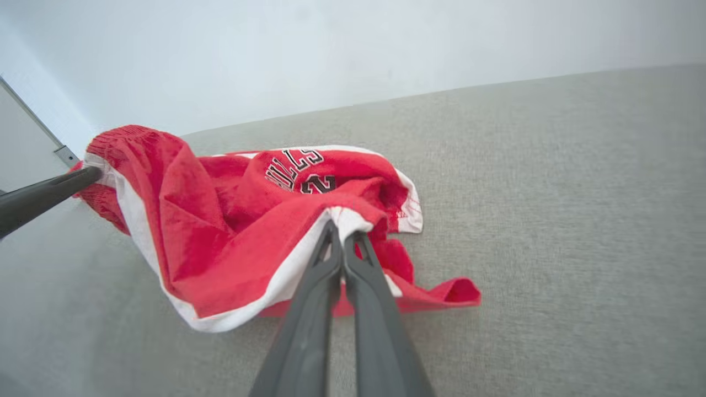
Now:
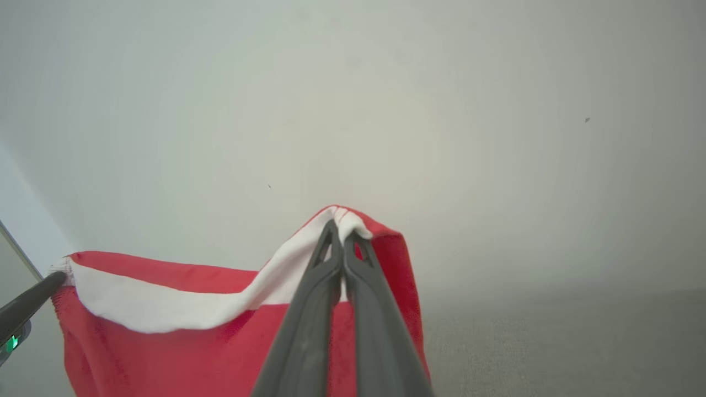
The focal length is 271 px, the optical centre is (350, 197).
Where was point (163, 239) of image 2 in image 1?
[165, 56]
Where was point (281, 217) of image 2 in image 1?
[295, 15]
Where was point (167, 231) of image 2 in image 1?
[169, 46]
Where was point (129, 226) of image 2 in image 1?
[127, 43]
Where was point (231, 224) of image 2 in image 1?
[239, 28]
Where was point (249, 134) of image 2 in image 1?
out of view
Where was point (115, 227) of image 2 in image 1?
[111, 47]
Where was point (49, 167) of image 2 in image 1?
out of view
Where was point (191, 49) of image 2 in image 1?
out of view
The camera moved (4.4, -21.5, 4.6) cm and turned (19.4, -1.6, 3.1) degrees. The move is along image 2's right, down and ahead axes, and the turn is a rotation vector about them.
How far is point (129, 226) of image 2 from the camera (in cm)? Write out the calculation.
In image 1: (127, 43)
Lens distortion: too large to triangulate
Depth by eye ~ 79.5 cm
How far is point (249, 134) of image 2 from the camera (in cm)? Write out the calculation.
In image 1: out of view, so can't triangulate
Depth by eye ~ 56.8 cm
